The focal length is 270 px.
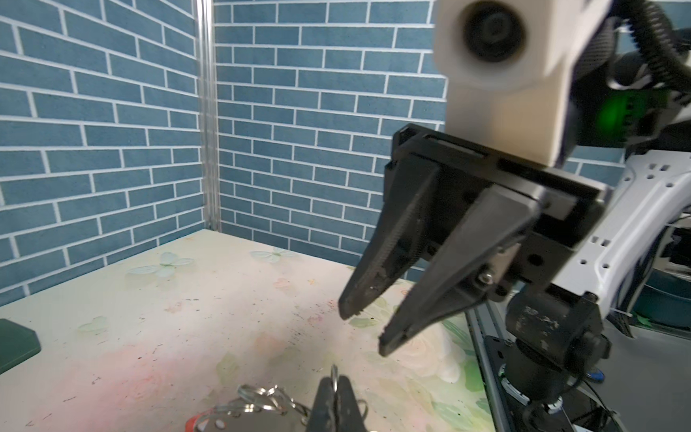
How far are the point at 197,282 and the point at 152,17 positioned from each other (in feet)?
1.746

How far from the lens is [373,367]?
372 mm

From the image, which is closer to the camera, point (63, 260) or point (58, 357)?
point (58, 357)

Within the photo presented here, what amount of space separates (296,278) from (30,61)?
0.542 metres

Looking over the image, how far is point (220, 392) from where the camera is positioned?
301 mm

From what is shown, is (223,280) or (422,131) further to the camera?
(223,280)

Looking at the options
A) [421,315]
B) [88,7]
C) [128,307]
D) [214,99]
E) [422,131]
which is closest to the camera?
[421,315]

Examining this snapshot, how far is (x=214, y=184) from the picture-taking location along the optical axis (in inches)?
30.92

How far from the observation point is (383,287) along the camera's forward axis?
137 mm

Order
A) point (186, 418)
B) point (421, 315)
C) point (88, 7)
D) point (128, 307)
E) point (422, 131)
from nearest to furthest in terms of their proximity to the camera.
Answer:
point (421, 315) → point (422, 131) → point (186, 418) → point (128, 307) → point (88, 7)

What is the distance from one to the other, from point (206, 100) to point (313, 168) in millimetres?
339

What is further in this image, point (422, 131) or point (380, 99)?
point (380, 99)

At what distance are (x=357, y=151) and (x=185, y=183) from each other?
18.78 inches

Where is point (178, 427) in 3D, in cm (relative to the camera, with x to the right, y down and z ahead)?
(-17.7, 20.7, 25.7)

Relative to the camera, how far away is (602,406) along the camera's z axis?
0.363m

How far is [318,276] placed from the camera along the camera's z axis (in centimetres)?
59.5

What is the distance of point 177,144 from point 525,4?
0.780 meters

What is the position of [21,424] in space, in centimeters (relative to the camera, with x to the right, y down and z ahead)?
(-32.8, 19.4, 23.6)

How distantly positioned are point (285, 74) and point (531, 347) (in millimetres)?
692

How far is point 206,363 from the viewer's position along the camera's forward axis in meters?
0.335

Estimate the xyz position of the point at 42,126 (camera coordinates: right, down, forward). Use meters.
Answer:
(-0.494, -0.138, 0.418)

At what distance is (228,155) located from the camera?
76.7 cm

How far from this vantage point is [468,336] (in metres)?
0.463
